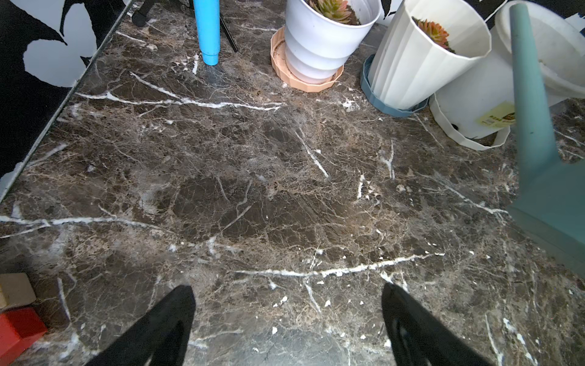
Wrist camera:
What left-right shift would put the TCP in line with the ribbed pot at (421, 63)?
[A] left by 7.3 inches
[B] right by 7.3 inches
[B] right by 7.3 inches
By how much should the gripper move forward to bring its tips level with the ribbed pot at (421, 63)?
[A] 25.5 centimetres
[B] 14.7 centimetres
[A] 25.5 centimetres
